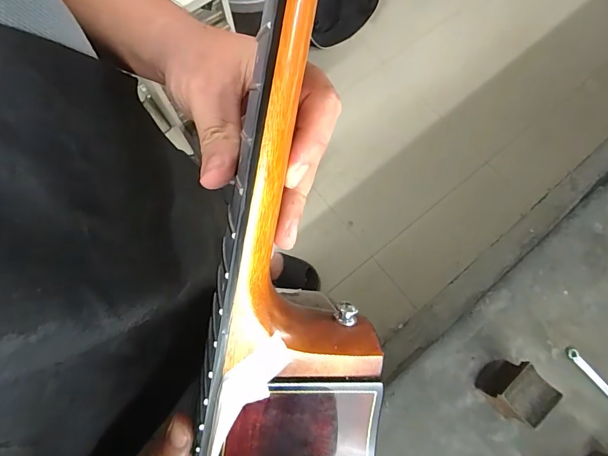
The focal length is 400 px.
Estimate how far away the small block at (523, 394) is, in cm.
57.6
